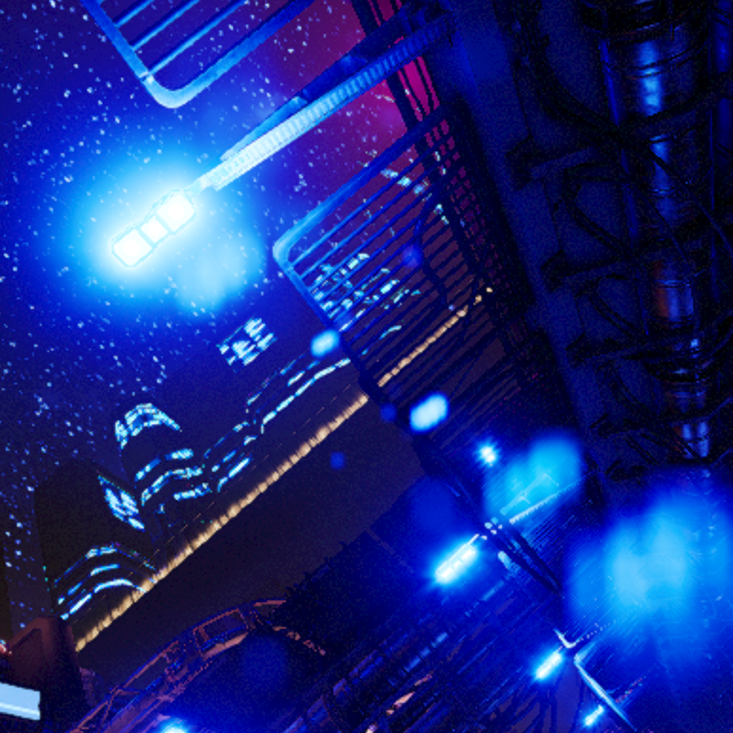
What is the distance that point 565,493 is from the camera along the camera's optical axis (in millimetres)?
10733

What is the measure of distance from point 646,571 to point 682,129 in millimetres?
11306

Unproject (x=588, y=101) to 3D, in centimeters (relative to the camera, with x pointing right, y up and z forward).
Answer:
(220, 263, 604)

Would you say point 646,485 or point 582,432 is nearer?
point 582,432

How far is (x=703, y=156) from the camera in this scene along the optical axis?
19.1 ft

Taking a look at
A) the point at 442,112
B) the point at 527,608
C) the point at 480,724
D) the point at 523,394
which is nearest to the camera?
the point at 442,112

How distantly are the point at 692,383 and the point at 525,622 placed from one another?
14.9m

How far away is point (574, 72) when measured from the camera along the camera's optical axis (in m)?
5.78

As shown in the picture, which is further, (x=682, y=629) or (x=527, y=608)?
(x=527, y=608)

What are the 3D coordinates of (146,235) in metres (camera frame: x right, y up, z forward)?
(-1.77, 1.05, 4.91)

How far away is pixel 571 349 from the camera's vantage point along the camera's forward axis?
7.82m

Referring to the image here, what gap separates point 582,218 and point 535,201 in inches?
36.9

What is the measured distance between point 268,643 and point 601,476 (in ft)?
40.9

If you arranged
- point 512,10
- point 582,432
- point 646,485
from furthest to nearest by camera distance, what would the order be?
point 646,485
point 582,432
point 512,10

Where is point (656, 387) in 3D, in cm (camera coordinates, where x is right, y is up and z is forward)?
(430, -31, 897)

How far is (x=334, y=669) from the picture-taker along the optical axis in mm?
21761

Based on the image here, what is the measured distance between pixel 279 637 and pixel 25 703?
48.7m

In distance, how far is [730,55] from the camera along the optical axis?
218 inches

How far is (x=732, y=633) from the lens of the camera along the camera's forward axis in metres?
17.8

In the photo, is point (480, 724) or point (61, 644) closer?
point (480, 724)

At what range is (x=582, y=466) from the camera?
36.3 ft

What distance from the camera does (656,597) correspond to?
48.4 ft

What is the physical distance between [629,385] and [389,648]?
1611 cm
